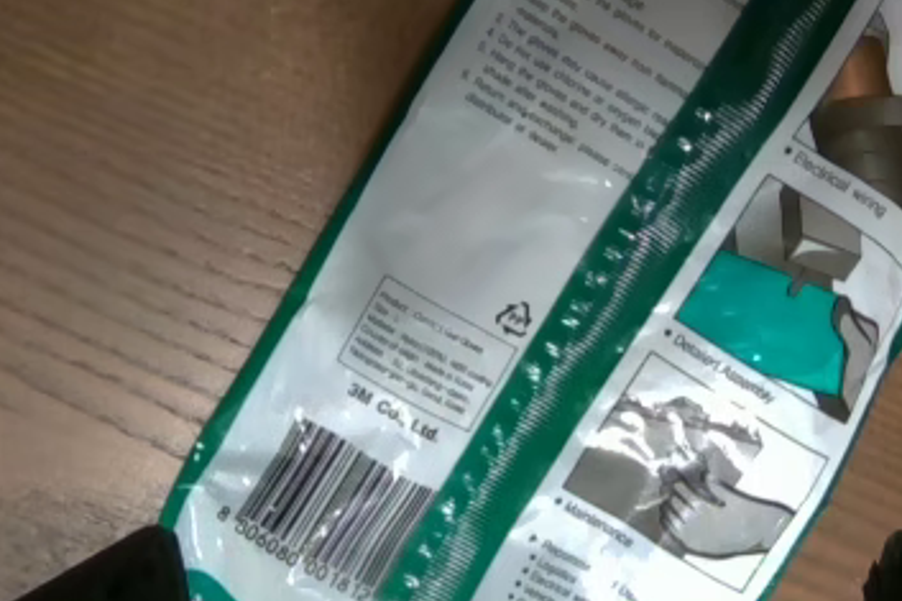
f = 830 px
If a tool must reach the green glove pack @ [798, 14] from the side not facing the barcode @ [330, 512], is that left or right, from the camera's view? right
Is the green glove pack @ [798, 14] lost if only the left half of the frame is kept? yes
